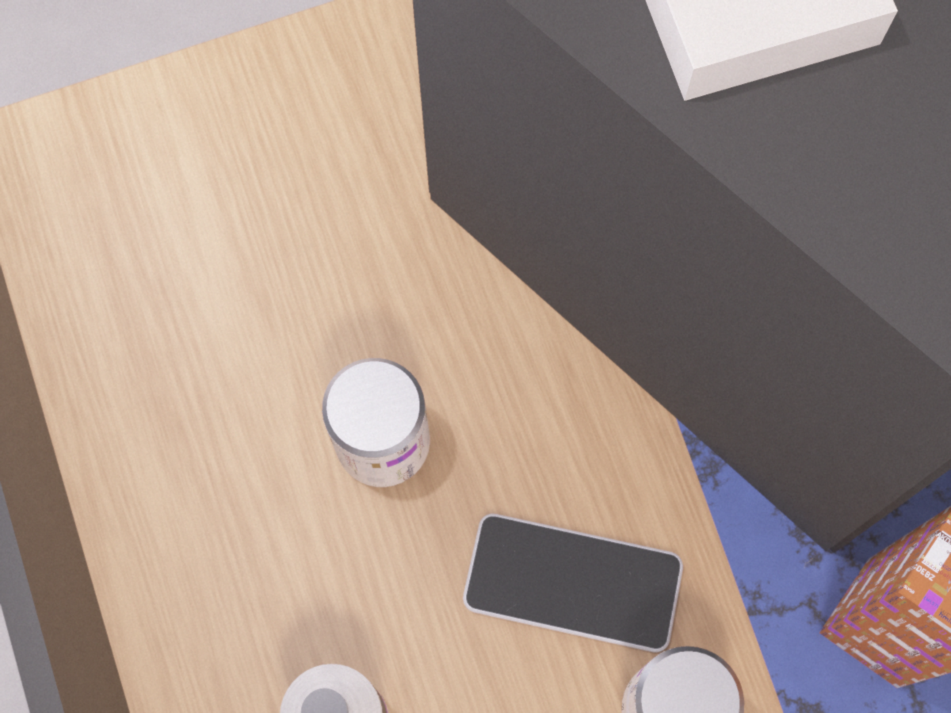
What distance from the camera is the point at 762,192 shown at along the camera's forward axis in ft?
2.623

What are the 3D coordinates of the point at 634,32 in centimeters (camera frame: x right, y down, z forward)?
(8.7, -17.7, 82.7)

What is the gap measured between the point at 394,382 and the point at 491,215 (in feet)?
0.519

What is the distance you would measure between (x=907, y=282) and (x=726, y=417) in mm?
321

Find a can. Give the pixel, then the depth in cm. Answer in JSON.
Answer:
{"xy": [377, 421], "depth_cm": 107.5}

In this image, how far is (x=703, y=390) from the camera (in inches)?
42.70

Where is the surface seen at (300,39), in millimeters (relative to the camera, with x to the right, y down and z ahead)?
(-148, -270, 1284)

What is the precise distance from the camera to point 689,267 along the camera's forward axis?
926 millimetres

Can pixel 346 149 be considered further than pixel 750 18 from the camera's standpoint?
Yes

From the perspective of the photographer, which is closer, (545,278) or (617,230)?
(617,230)

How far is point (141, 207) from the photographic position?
124.1 centimetres

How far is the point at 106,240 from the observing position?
4.045 feet

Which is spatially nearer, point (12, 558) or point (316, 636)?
point (12, 558)

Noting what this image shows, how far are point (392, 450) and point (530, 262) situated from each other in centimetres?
19.6

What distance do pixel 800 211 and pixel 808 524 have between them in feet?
1.325

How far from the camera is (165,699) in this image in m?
1.128

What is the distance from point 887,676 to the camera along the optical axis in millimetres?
1115

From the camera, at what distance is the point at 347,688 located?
1013 mm
